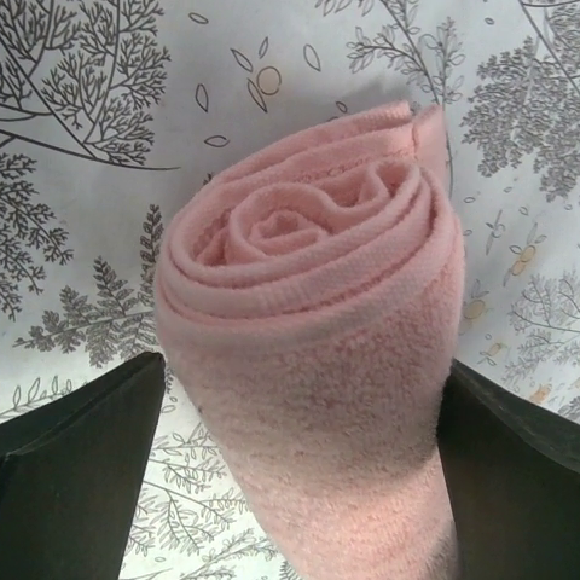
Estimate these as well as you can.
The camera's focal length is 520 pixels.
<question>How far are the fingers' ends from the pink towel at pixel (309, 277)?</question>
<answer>Close to 1.9 in.</answer>
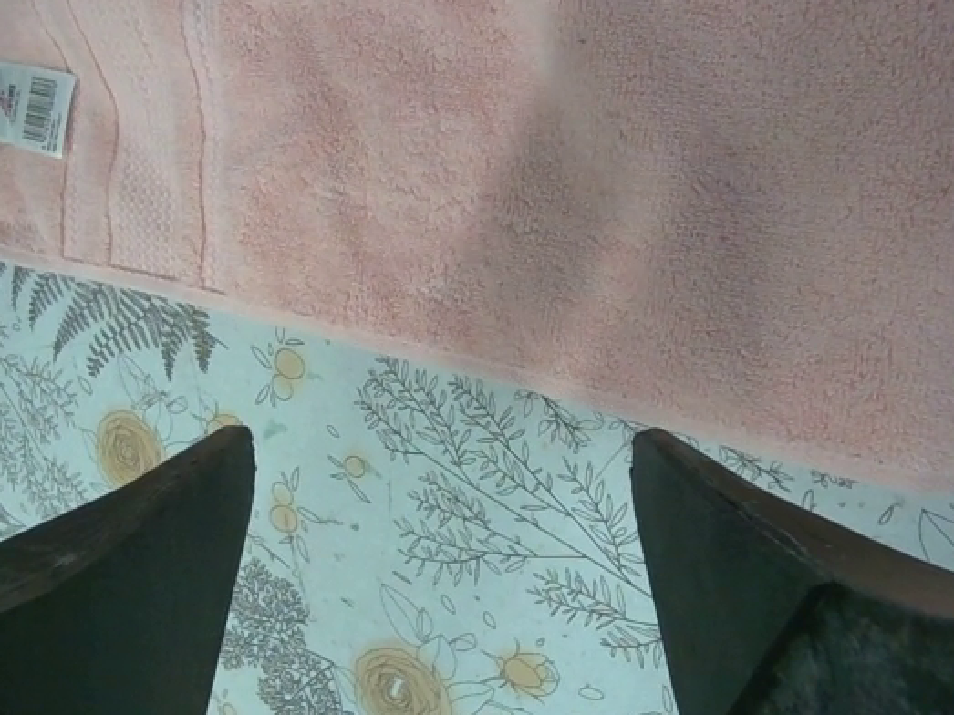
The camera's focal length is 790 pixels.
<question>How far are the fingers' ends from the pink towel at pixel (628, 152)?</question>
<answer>Close to 4.0 in.</answer>
